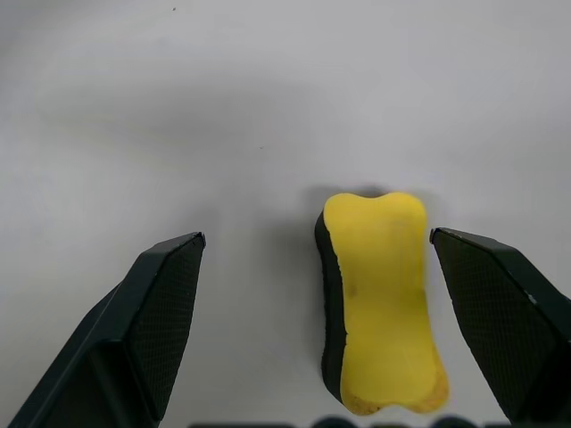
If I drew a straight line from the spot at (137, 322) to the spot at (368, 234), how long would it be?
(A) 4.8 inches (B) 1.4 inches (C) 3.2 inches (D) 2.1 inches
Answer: C
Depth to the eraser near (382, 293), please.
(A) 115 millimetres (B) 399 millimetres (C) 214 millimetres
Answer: A
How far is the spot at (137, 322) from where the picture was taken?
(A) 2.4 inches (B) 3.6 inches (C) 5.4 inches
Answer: A
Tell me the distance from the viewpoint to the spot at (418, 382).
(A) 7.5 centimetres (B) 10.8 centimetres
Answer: B
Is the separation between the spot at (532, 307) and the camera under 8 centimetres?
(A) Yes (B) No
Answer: A
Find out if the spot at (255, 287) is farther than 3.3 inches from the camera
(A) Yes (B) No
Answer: A
